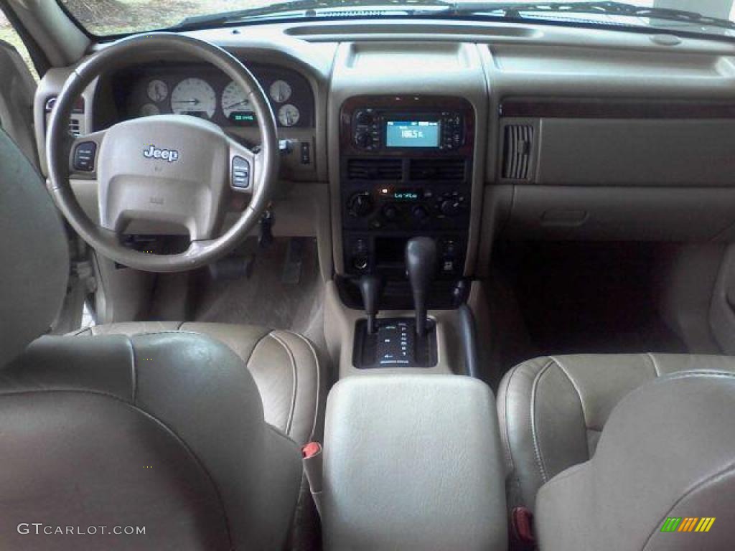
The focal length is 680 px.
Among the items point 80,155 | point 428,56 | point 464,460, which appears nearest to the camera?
point 464,460

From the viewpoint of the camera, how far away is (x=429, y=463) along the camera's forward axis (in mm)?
1010

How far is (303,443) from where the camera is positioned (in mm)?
1403

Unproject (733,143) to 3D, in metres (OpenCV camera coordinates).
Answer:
(0.92, -0.33, 1.72)

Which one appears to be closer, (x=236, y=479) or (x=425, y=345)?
(x=236, y=479)

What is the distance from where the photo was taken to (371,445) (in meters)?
1.04

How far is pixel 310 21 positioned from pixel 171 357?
150cm

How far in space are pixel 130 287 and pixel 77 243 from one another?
10.0 inches

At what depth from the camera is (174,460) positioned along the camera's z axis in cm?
62

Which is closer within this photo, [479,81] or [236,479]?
[236,479]

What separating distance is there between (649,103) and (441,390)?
1.00 m

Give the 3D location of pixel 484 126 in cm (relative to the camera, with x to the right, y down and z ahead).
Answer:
(29, -37, 170)

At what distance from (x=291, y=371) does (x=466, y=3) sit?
1.10 metres

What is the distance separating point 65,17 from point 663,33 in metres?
1.60

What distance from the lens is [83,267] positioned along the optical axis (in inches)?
80.7

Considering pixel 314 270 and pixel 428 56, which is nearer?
pixel 428 56

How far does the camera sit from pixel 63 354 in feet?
2.02

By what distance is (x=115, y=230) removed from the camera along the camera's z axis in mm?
1533

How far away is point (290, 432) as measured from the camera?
1413 millimetres

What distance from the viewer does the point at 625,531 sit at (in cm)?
68

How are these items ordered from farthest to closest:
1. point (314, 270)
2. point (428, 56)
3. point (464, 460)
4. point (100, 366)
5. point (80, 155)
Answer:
1. point (314, 270)
2. point (428, 56)
3. point (80, 155)
4. point (464, 460)
5. point (100, 366)

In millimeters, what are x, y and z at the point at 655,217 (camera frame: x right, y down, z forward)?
(808, -164, 1911)

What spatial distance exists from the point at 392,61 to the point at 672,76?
70cm
